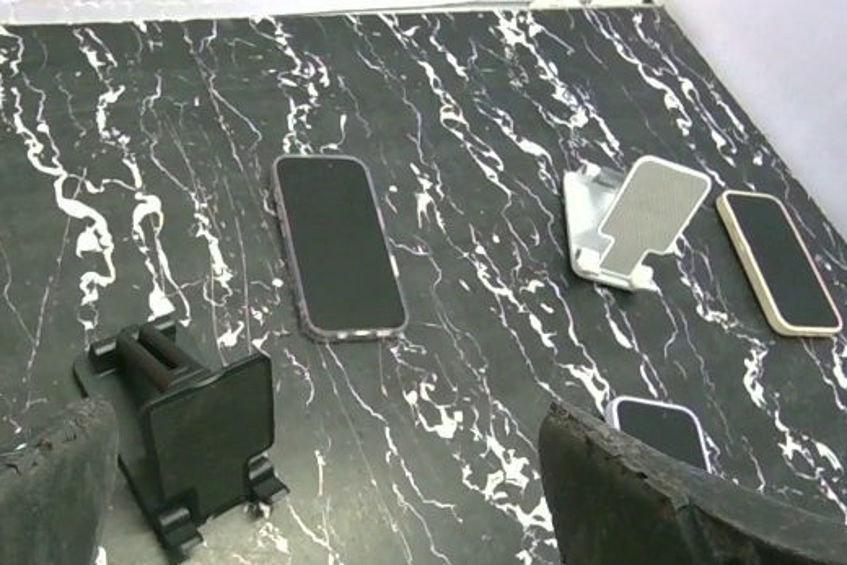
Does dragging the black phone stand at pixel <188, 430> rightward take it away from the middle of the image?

No.

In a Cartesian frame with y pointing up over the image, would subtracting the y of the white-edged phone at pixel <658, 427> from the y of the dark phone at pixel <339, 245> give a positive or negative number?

Positive.

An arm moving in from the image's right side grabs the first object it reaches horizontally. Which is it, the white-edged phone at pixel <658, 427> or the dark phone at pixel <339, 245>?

The white-edged phone.

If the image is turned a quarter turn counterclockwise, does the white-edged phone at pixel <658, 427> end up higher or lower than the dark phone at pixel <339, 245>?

Higher.

